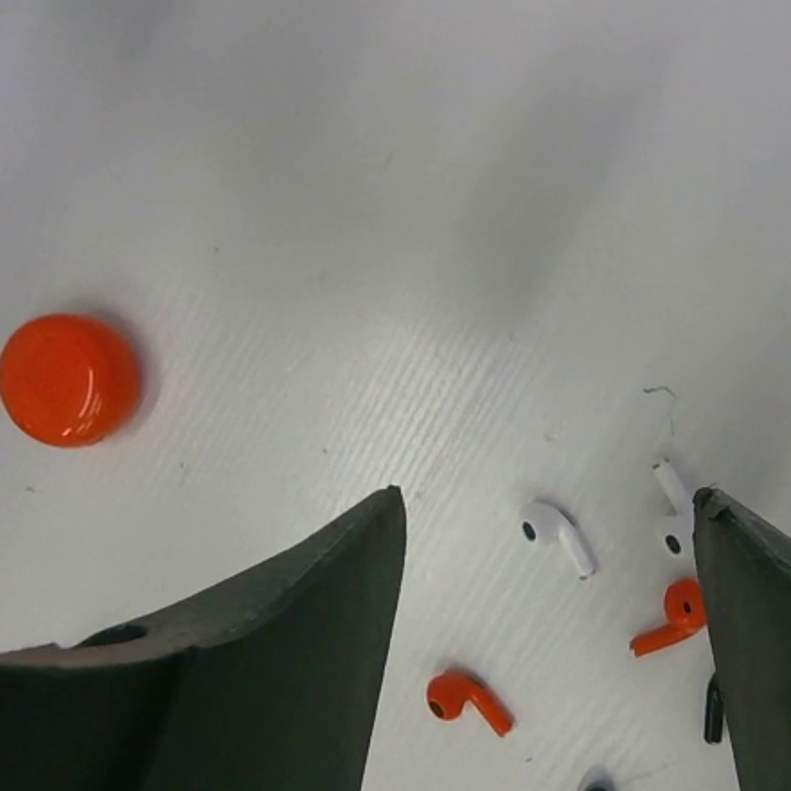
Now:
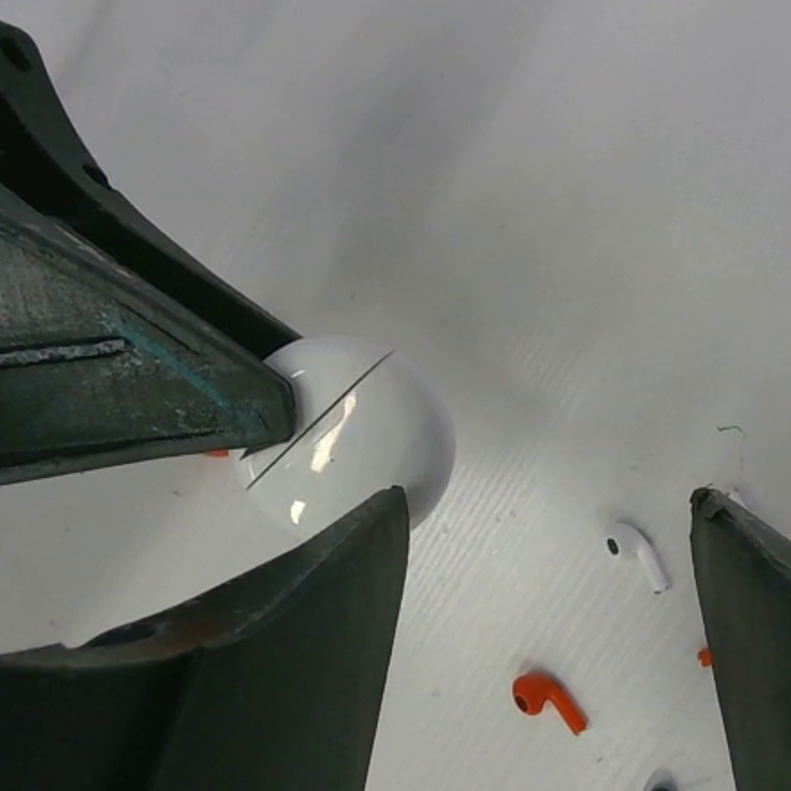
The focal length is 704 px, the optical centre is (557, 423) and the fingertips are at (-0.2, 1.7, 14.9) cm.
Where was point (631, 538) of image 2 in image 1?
[551, 519]
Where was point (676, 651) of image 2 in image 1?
[607, 641]
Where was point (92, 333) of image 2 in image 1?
out of view
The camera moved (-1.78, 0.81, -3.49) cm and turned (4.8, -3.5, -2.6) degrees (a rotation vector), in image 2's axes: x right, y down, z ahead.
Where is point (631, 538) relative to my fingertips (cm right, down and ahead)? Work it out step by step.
In image 1: (551, 519)
Lens distortion: small
Without the rotation = (551, 519) rotated by (-4.8, 3.5, 2.6) degrees = (589, 581)
Disparity in y = 581 − 538 = 43 px
Pixels from centre = 581 − 423 = 158 px
Depth = (focal length × move down − pixels from centre × move ahead) ÷ disparity = (704 × 0.81 − 158 × (-3.49)) ÷ 43 = (570.24 − (-551.42)) ÷ 43 = 1121.66 ÷ 43 = 26.1 cm
Right of the camera = (x − centre x) × depth ÷ focal length = (631 − 557) × 26.1 ÷ 704 = 2.7 cm
Down from the camera = (y − centre y) × depth ÷ focal length = (538 − 423) × 26.1 ÷ 704 = 4.3 cm
From the fingertips = (right, down, depth) − fingertips = (2.7, 4.3, 26.1) − (-0.2, 1.7, 14.9) = (2.9, 2.6, 11.2) cm
Between the fingers? no
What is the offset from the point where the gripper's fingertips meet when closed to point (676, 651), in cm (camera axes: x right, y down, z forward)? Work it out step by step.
In image 1: (607, 641)
Lens distortion: small
Without the rotation = (607, 641) rotated by (-4.8, 3.5, 2.6) degrees = (641, 712)
Disparity in y = 712 − 651 = 61 px
Pixels from centre = 712 − 423 = 289 px
Depth = (focal length × move down − pixels from centre × move ahead) ÷ disparity = (704 × 0.81 − 289 × (-3.49)) ÷ 61 = (570.24 − (-1008.61)) ÷ 61 = 1578.85 ÷ 61 = 25.9 cm
Right of the camera = (x − centre x) × depth ÷ focal length = (676 − 557) × 25.9 ÷ 704 = 4.4 cm
Down from the camera = (y − centre y) × depth ÷ focal length = (651 − 423) × 25.9 ÷ 704 = 8.4 cm
From the fingertips = (right, down, depth) − fingertips = (4.4, 8.4, 25.9) − (-0.2, 1.7, 14.9) = (4.6, 6.7, 11.0) cm
Between the fingers? no
